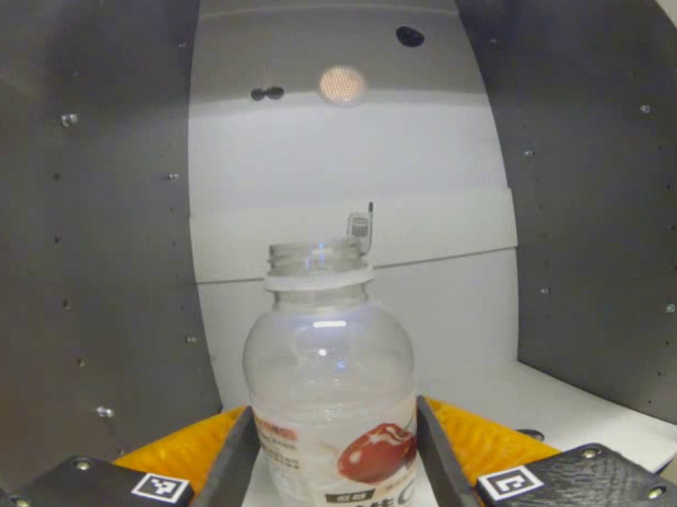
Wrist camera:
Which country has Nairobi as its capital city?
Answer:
Nairobi is the capital city of Kenya.
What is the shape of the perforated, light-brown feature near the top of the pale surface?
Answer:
It is approximately round.
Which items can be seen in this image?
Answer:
The image shows a clear bottle, a gripper with orange and black fingers, dark side panels with screws, and a pale back surface.
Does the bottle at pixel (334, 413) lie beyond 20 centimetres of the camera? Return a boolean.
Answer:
false
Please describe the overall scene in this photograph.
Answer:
A gripper with orange and black fingers holds a clear, uncapped plastic bottle with a printed label. Behind it is a pale surface flanked by dark panels dotted with small screws and holes. A small grey object with a dark, thin projection is visible on the pale surface in the background.
